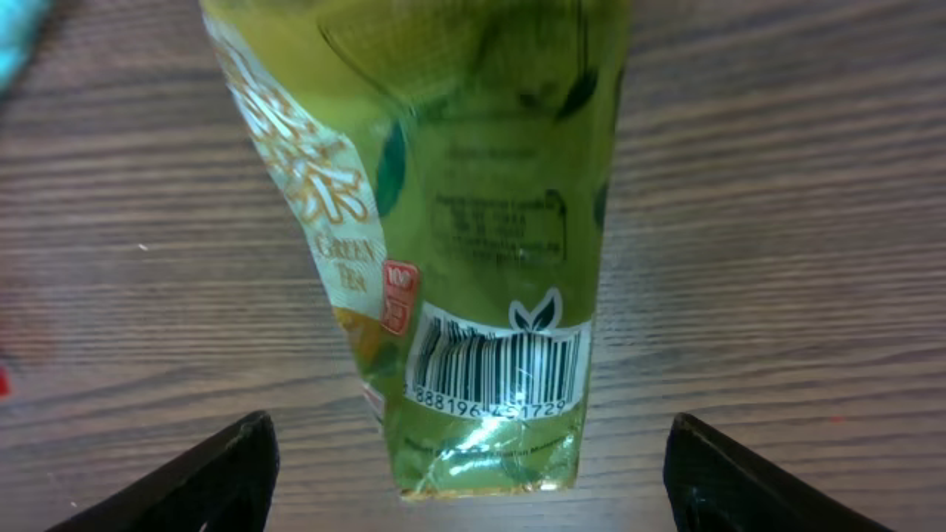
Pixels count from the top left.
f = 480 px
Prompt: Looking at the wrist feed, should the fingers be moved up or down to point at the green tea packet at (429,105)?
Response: up

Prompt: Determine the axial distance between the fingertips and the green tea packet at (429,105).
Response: 0.3 inches

